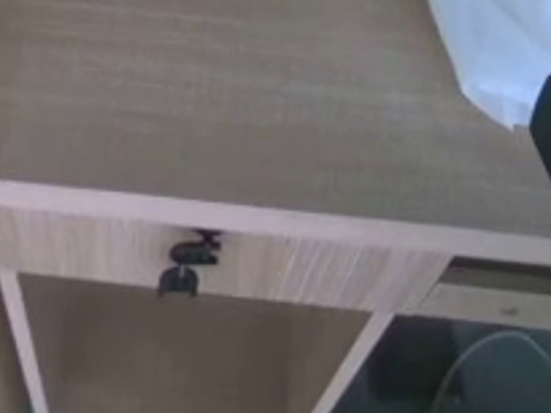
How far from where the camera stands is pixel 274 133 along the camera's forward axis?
0.50 metres

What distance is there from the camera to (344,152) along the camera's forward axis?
50.2cm

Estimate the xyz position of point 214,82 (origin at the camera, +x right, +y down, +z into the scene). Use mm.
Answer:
(-35, -69, 513)

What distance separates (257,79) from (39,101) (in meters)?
0.12

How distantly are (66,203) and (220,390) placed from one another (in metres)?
0.59

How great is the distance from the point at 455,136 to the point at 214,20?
0.492ft

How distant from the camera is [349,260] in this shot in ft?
1.80

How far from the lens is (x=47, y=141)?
1.554 feet

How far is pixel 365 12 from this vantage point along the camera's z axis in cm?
55.9

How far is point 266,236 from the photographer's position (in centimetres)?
49.2

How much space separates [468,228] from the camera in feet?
1.60

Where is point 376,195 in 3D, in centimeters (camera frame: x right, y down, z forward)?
(5.0, -0.5, 49.0)

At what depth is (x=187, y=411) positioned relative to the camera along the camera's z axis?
1.00 meters

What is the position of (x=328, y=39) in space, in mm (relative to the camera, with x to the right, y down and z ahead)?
(29, -97, 542)

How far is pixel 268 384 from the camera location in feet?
3.40

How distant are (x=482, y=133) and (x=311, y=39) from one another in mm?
108

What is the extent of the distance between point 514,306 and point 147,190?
10.17 inches
